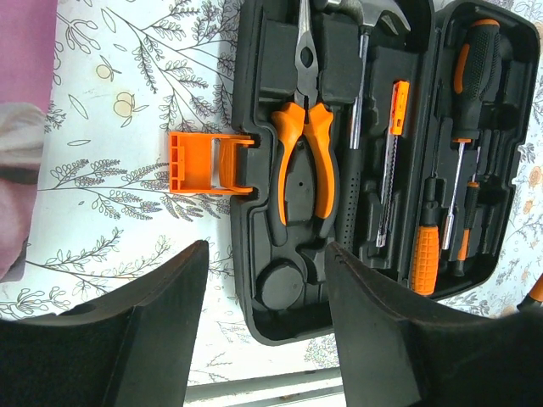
Which way does the orange latch at x=191, y=148 slide in the picture if it's pulled toward the screwdriver at x=478, y=74, right or left?
A: right B: left
Answer: A
In the camera image, which way does the gripper travel when it goes straight from the screwdriver at x=478, y=74 over to the orange latch at x=191, y=148: left or right?
A: right B: left
Answer: B
